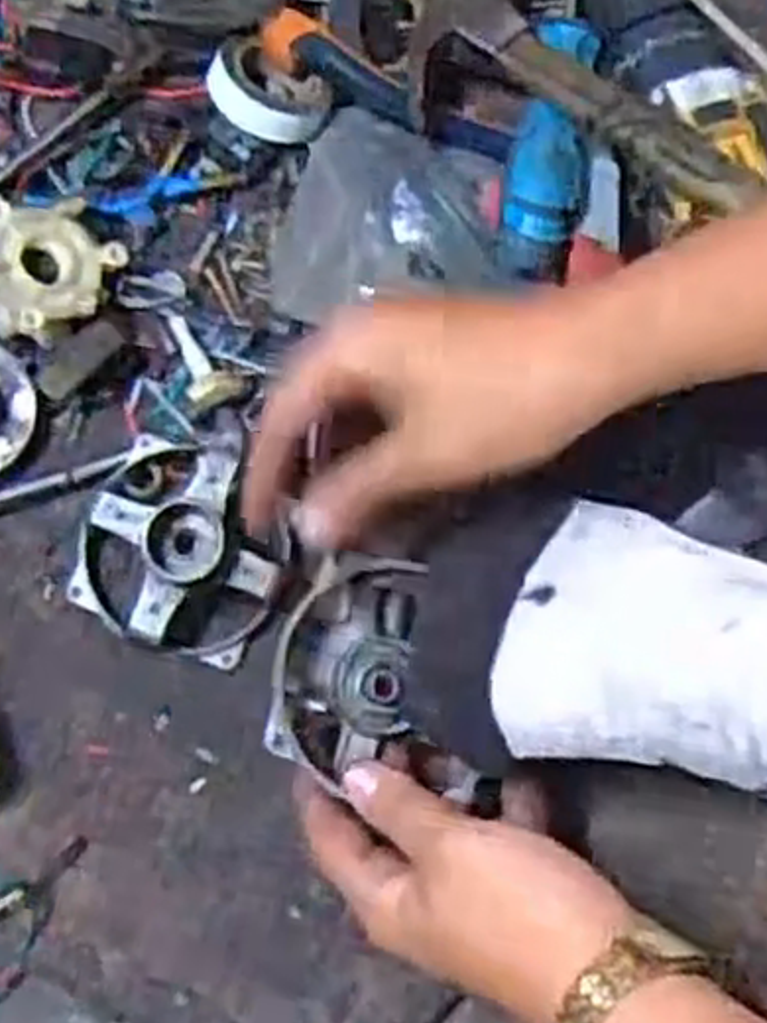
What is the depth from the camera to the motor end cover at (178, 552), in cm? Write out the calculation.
Edge pixels: (213, 434), (213, 668)
True span parallel to the image plane ≈ 9.0 cm
Span in the image = 668 - 434 = 234 px
Focal length ≈ 1370 px
Distance from the camera = focal length * true span / span in the image = 1370 * 9.0 / 234 = 52.7 cm
